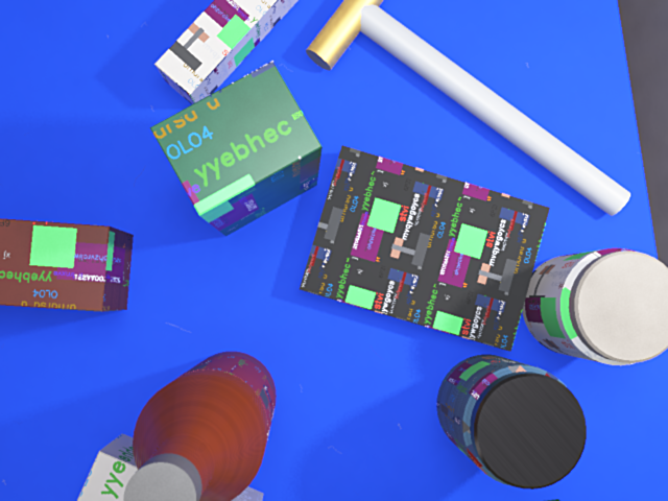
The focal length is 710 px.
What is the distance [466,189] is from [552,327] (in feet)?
0.437

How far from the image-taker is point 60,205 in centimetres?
60.0

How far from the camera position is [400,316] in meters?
0.584

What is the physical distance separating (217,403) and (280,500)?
0.779 feet

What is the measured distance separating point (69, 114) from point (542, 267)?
419 mm

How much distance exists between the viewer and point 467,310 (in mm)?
587

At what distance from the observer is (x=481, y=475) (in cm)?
60.2

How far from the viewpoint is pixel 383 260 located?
0.586m

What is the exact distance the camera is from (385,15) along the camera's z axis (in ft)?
1.967

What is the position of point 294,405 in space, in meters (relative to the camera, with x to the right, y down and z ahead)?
(-0.033, 0.130, 0.598)

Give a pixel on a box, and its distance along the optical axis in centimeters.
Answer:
(242, 149), 44.9 centimeters

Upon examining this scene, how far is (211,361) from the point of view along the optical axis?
0.505m

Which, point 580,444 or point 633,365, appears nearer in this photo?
point 580,444

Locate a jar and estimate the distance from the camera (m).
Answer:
[513,421], 0.483 m

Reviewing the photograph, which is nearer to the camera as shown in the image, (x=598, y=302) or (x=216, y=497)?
(x=216, y=497)

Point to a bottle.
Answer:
[204, 432]

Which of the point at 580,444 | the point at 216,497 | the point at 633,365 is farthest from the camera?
the point at 633,365

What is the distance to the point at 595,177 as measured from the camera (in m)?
0.597

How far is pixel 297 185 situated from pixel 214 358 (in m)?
0.146

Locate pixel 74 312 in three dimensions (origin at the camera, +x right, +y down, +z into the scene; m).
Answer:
(-0.216, 0.052, 0.595)
